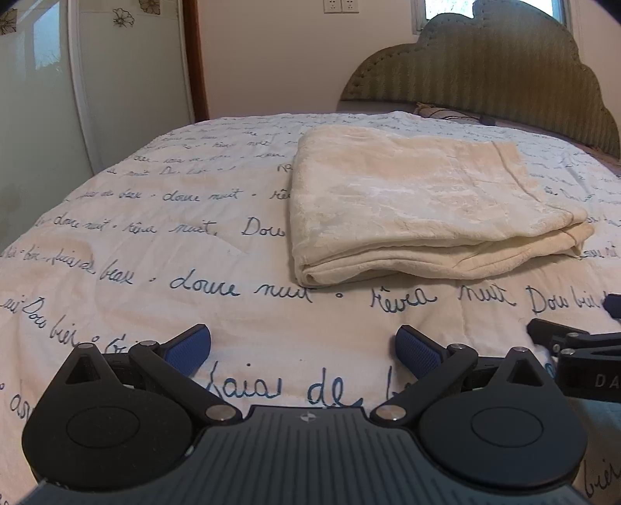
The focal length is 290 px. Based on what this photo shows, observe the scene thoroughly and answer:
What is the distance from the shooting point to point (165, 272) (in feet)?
0.617

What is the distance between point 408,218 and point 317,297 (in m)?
0.072

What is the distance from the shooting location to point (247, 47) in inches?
47.32

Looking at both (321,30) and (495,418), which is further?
(321,30)

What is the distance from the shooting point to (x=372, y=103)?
131.6cm

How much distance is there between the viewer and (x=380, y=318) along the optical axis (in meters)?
0.152

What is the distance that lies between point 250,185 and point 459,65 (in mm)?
1474

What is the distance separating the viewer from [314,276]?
16.7cm

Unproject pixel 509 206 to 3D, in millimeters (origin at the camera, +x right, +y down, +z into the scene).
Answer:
(168, -44, 192)

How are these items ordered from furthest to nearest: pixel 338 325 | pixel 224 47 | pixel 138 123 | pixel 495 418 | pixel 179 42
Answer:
1. pixel 224 47
2. pixel 179 42
3. pixel 138 123
4. pixel 338 325
5. pixel 495 418

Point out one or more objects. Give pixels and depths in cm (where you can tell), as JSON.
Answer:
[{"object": "pale wardrobe door", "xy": [47, 117]}, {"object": "cream towel", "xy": [419, 202], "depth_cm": 20.6}, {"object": "bedspread", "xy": [155, 249], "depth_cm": 21.1}]

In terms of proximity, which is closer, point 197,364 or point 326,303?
point 197,364

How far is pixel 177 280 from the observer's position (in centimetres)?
18.1

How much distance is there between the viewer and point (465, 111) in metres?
1.215

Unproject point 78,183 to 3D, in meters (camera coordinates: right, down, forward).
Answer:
(-0.693, -0.235, 0.660)

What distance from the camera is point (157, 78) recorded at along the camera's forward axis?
1.001m

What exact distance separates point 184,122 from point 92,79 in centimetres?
72.7

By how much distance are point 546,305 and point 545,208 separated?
0.103 meters
